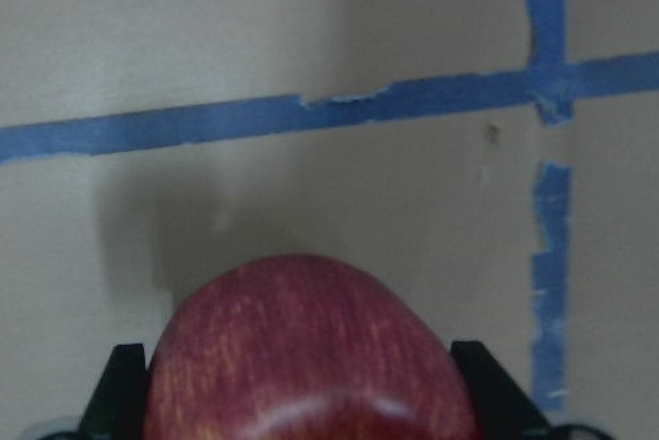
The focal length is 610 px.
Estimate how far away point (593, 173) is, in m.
0.160
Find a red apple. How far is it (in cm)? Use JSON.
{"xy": [292, 360], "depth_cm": 12.8}
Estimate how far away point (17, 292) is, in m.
0.170
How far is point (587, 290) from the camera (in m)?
0.168
